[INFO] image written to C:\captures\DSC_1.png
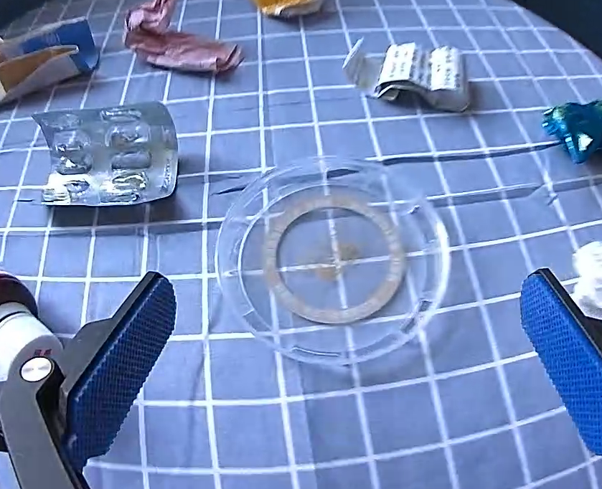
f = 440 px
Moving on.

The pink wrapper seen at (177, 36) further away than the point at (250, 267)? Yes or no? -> Yes.
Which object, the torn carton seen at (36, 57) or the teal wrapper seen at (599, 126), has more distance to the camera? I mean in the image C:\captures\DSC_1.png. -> The torn carton.
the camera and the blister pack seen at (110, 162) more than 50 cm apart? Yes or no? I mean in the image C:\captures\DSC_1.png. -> No.
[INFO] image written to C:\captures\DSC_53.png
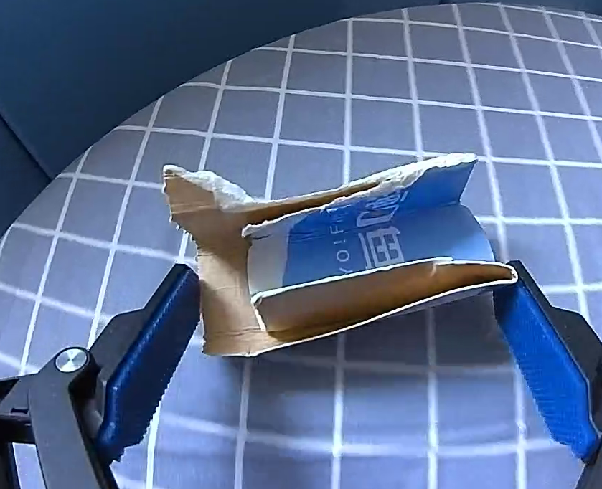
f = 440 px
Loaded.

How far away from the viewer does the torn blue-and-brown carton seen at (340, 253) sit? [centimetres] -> 11.6 cm.
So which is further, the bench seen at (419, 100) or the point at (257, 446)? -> The bench seen at (419, 100).
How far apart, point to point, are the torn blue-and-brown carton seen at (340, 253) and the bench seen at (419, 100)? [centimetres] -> 8.8 cm.
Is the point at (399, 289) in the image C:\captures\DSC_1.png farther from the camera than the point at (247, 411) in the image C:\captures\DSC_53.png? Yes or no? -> Yes.
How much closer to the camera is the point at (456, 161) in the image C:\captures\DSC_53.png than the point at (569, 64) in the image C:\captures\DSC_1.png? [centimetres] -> 12.4 cm.
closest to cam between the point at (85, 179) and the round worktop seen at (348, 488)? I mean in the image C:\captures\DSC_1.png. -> The round worktop seen at (348, 488).
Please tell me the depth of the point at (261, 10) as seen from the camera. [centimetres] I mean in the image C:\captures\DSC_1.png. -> 26.1 cm.
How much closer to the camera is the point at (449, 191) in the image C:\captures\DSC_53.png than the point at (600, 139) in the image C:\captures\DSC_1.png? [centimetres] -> 6.0 cm.
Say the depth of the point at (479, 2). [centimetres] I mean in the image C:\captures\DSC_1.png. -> 26.7 cm.
